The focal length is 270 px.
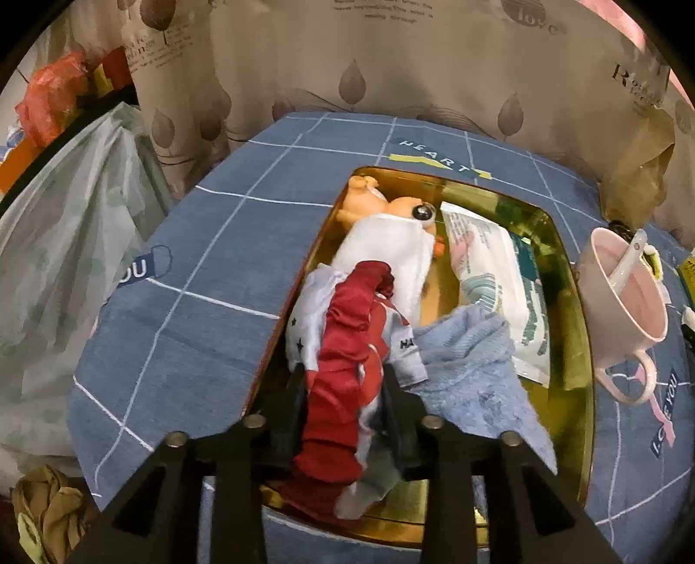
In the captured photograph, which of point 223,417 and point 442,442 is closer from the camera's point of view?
point 442,442

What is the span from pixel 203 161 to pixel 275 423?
65.4cm

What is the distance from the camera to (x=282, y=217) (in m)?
0.241

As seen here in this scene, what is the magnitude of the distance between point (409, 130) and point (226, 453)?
448 millimetres

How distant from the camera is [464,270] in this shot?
155mm

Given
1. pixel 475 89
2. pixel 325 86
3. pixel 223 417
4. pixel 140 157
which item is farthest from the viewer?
pixel 140 157

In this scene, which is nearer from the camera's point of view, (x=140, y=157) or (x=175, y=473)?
(x=175, y=473)

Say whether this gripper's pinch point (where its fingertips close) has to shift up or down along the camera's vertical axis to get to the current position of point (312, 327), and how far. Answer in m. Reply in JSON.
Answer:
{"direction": "up", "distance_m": 0.022}

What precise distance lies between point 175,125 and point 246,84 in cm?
16.6

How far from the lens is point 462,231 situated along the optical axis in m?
0.175

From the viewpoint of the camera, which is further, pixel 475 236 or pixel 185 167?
pixel 185 167

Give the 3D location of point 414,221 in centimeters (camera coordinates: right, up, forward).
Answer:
(4.2, 4.5, 14.9)

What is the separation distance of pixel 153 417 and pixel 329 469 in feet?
0.481

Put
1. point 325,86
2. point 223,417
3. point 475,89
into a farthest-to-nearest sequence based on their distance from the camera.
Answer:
point 325,86, point 475,89, point 223,417

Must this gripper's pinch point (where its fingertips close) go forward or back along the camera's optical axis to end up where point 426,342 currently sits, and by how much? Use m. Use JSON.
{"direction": "back", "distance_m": 0.023}

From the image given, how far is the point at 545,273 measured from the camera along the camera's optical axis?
0.557ft

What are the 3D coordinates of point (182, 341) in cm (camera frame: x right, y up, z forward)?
(-12.0, -3.2, 17.2)

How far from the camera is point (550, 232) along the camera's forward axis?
165 millimetres

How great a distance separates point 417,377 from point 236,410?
0.113 meters

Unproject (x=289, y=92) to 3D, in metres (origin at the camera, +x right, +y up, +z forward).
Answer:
(-0.103, 0.401, 0.394)

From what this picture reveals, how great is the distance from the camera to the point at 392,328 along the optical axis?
0.372 ft

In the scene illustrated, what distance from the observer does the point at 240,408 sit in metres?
0.147

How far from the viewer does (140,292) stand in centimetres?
19.3

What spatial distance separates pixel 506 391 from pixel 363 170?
7.33 inches

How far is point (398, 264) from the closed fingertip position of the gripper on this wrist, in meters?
0.064

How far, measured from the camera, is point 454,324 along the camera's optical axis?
0.357 feet

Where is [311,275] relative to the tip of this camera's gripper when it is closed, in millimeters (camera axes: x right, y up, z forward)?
(-16, 47, 6)
